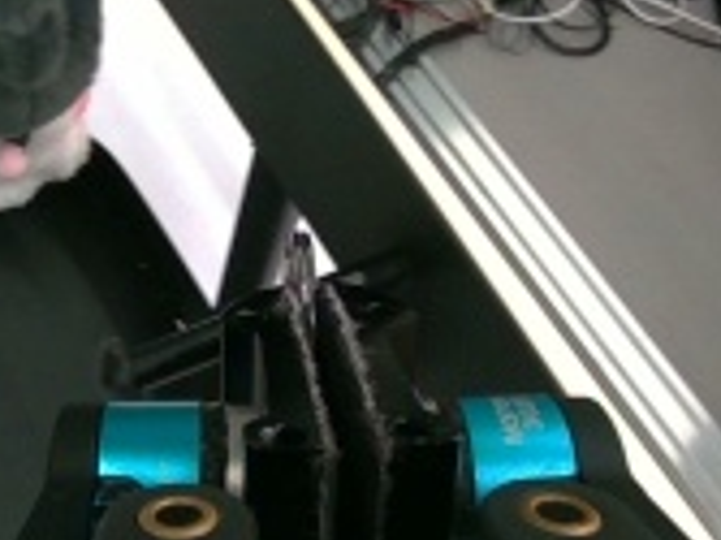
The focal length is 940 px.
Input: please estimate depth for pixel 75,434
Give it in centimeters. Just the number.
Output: 8.7
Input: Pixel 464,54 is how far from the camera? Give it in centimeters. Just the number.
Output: 130.2
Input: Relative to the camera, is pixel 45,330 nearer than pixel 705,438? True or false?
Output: true
